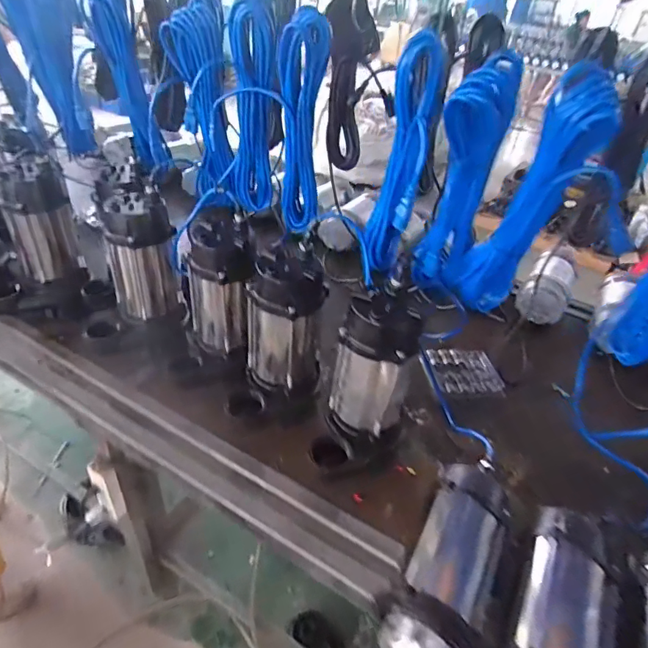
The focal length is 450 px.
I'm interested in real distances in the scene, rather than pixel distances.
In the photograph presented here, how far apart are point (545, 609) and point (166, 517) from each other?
3.284 ft

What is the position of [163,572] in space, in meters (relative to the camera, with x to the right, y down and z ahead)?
(-0.485, 0.749, 1.357)

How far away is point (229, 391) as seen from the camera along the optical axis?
32.59 inches

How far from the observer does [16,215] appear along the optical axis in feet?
3.097

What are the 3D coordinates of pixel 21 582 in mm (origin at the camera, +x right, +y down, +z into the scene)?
(-866, 740, 1290)

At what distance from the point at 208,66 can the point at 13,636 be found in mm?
1504

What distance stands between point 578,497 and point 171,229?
102.4cm

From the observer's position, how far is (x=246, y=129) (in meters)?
0.824

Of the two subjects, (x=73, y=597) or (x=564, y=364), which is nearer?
(x=564, y=364)

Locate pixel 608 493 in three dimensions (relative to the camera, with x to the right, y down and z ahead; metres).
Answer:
(0.574, 0.343, 0.909)

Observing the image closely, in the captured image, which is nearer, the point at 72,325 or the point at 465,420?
the point at 465,420

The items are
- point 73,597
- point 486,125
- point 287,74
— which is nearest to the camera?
point 486,125

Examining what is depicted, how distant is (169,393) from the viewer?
0.916m

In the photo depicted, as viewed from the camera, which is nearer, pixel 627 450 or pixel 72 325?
pixel 627 450

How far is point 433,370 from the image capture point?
106.2 cm

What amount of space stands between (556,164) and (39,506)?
181.3 cm

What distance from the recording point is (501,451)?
2.995 ft

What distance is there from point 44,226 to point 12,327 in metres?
0.254

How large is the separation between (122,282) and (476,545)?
0.808 m

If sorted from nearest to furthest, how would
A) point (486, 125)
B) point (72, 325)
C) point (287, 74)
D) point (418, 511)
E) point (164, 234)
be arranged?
point (486, 125) < point (287, 74) < point (418, 511) < point (164, 234) < point (72, 325)

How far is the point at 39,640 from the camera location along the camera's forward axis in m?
1.248

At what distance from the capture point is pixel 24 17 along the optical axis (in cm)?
94.9

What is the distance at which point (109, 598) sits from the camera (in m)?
1.347
